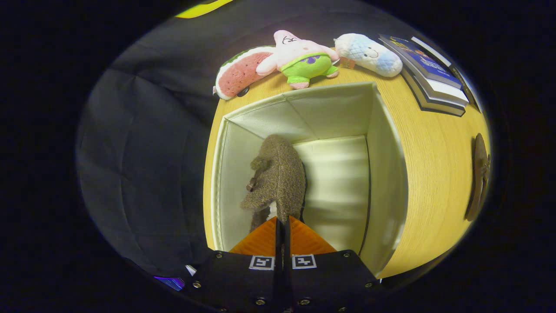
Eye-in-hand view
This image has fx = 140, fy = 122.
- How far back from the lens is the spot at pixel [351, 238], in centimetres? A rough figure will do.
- I'd say 21 cm.
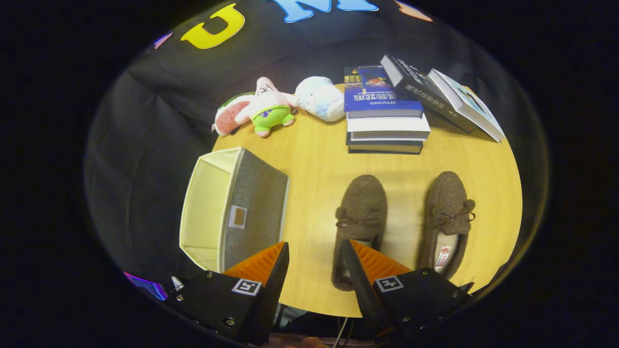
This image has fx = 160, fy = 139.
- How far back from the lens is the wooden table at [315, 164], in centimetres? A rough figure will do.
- I'd say 39 cm.
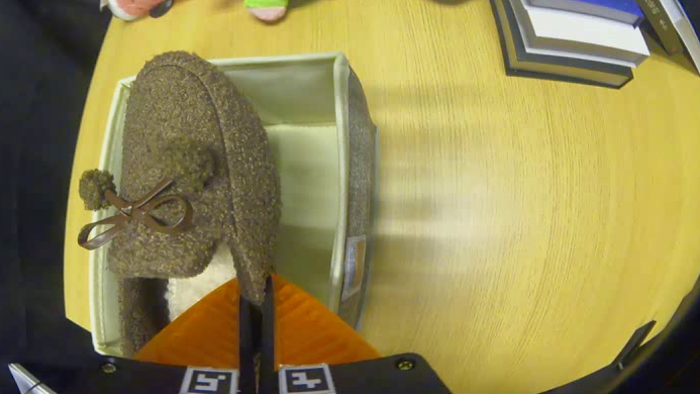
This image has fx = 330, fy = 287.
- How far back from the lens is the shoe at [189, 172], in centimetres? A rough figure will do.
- I'd say 13 cm.
